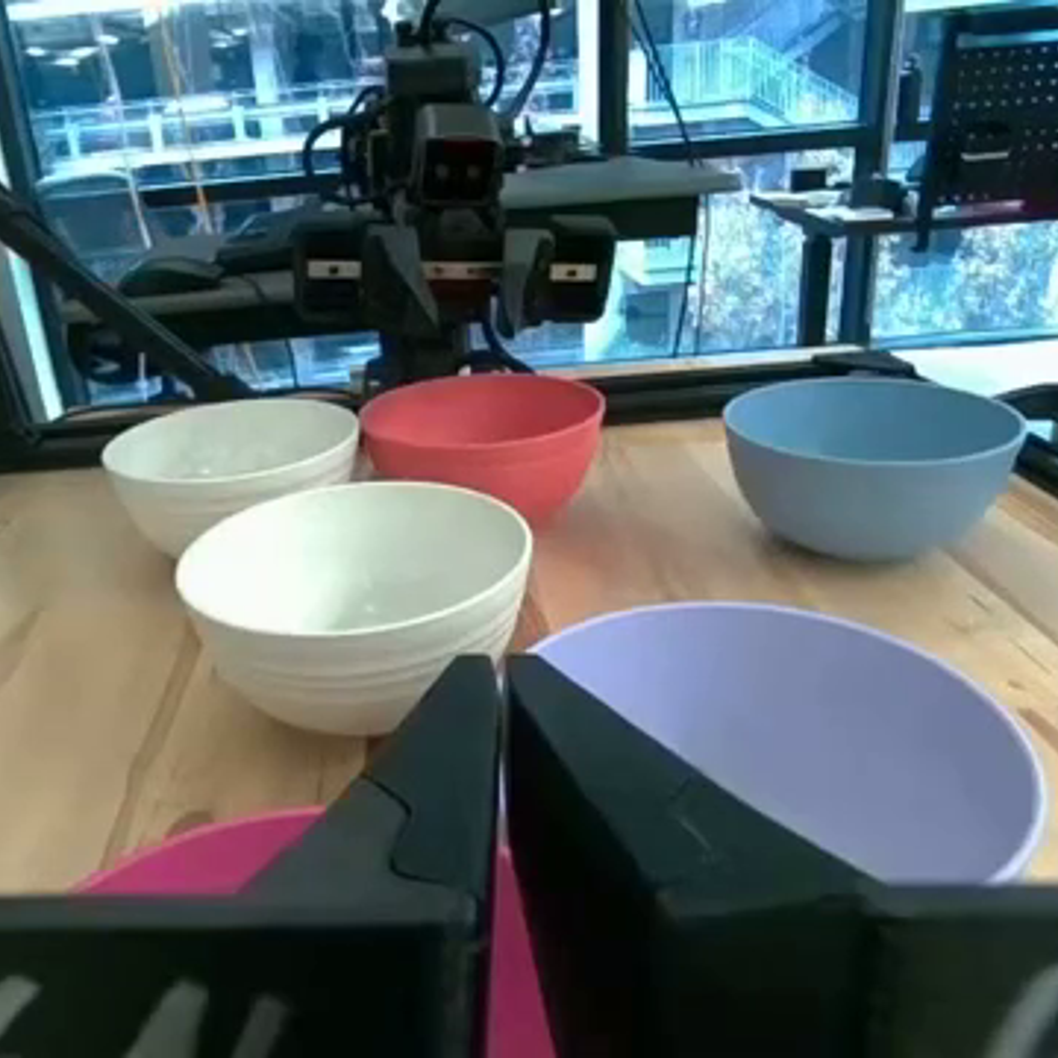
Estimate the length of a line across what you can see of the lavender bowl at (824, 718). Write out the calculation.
Physical span ≈ 13.8 cm
Edge pixels: (633, 610), (1034, 843)
Apparent span = √((1034 − 633)² + (843 − 610)²) = 464 px
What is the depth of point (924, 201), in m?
2.235
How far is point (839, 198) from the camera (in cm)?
253.5
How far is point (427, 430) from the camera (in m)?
0.630
